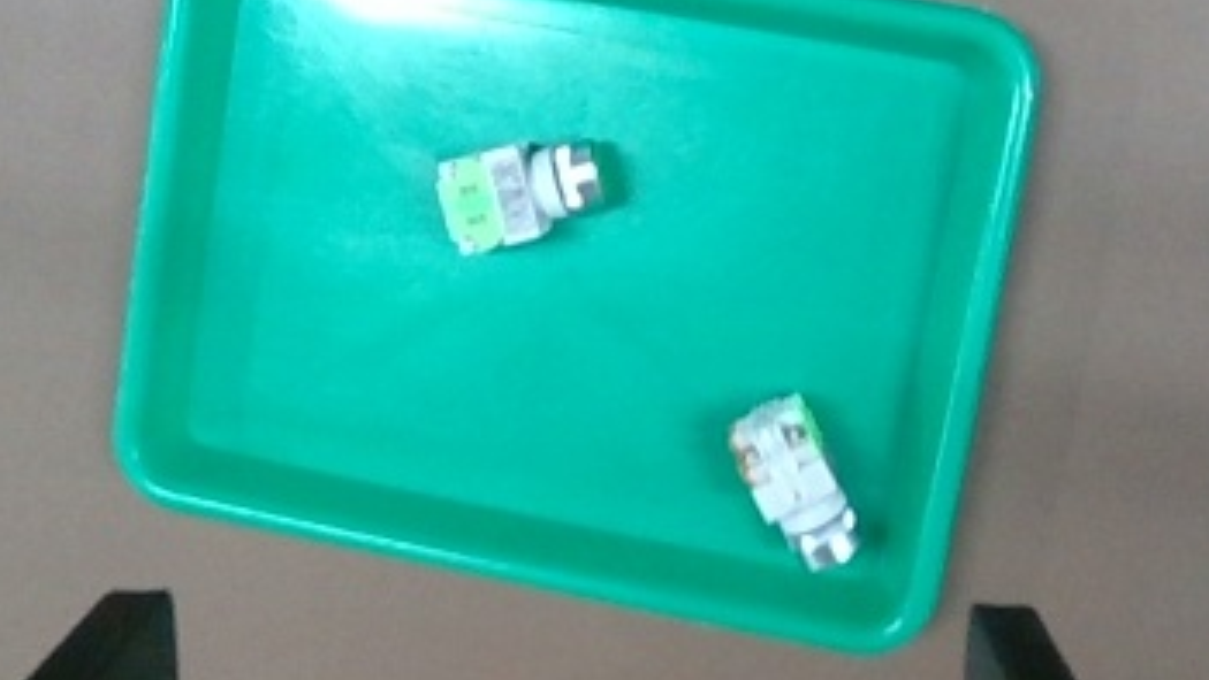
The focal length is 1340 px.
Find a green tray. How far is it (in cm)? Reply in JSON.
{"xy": [512, 412], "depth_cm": 55.3}
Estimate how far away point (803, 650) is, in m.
0.550
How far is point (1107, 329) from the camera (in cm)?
52.6
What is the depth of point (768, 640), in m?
0.551
